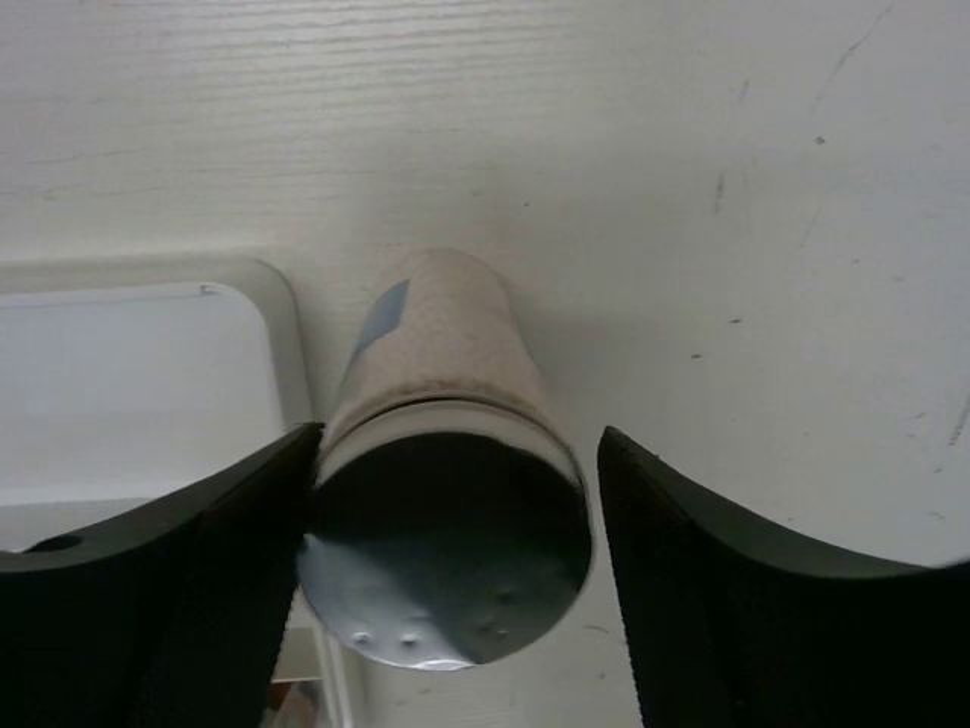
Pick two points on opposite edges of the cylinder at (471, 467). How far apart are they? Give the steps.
Actual size ≈ 5.1 cm
Edge pixels: (325, 437), (586, 492)
Size in the image = √((586 − 325)² + (492 − 437)²) = 267 px
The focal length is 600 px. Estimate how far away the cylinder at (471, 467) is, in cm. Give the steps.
Depth = focal length × actual size / size in the image = 600 × 5.1 / 267 = 11.5 cm
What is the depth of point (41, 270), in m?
0.228
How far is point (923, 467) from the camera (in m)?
0.295
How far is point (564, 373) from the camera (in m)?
0.262
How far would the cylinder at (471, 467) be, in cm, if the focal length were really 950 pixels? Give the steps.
Depth = focal length × actual size / size in the image = 950 × 5.1 / 267 = 18.1 cm
